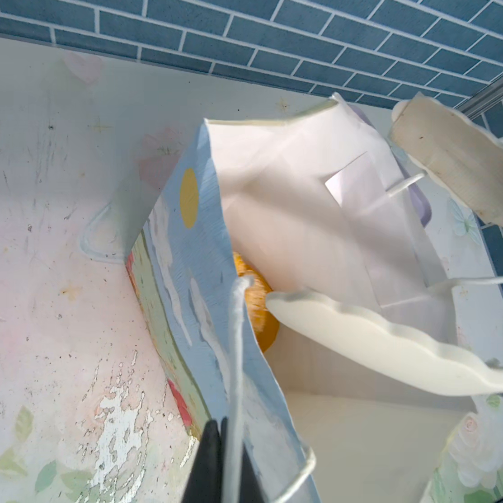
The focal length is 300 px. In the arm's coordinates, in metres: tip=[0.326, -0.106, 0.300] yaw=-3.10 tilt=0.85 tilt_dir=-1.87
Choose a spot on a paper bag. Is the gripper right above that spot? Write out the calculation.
Paper bag: pixel (355, 238)
Where the gripper would land: (126, 385)
Offset right in the image ~ 0.121 m
Offset up in the image ~ 0.095 m
Image right, in the arm's axes = (cos(yaw), sin(yaw)) = (cos(-3.10), sin(-3.10)) = (-0.999, -0.042)
Image up, in the arm's axes = (-sin(yaw), cos(yaw)) = (0.042, -0.999)
Move = offset right * image right + offset up * image up = 0.121 * (-0.999, -0.042) + 0.095 * (0.042, -0.999) = (-0.117, -0.100) m
Target = tip + move = (0.326, -0.106) + (-0.117, -0.100) = (0.209, -0.206) m
Length of the move = sqrt((-0.117)**2 + (-0.100)**2) = 0.154 m
Lined up (within 0.02 m)? 0.154 >= 0.02, so no
